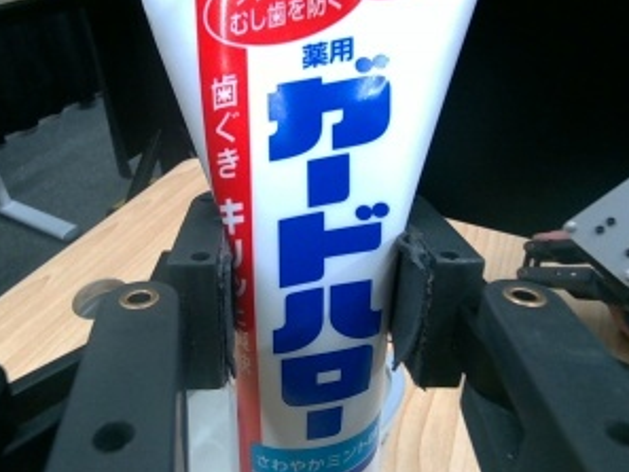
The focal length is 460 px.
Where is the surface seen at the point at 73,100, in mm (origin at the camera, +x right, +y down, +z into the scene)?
(-1141, -641, 2050)

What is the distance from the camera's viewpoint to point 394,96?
0.262 ft

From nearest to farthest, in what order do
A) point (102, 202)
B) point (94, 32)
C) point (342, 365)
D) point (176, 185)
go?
point (342, 365) < point (176, 185) < point (94, 32) < point (102, 202)

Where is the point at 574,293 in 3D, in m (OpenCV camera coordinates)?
(0.183, 0.040, 0.343)

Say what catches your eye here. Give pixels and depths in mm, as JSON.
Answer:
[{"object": "tube", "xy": [322, 200], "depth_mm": 84}]

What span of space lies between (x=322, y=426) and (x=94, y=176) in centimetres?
174.4

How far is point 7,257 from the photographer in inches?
50.52

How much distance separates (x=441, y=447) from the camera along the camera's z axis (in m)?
0.300

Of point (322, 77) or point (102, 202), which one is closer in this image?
point (322, 77)

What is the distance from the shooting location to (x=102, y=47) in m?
1.186

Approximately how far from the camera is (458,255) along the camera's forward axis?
8.2cm

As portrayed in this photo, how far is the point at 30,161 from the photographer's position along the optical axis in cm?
170.3

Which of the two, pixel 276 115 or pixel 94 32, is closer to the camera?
pixel 276 115

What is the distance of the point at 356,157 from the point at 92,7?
1322 millimetres

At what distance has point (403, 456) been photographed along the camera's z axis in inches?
11.57

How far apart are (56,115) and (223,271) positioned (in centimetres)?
232.9

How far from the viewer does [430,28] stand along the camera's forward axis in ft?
0.253

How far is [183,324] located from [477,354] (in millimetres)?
48
